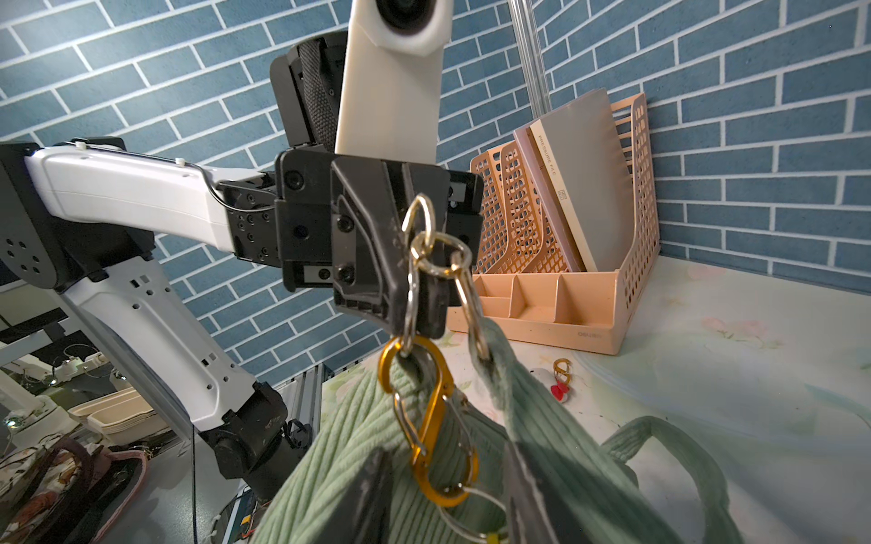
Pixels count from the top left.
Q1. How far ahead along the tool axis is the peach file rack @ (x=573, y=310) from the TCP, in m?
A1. 0.354

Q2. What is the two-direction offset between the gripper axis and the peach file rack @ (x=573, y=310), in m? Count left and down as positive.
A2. (-0.208, 0.167)

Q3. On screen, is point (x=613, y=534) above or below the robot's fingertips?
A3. below

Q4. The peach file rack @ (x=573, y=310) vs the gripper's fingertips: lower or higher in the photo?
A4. higher

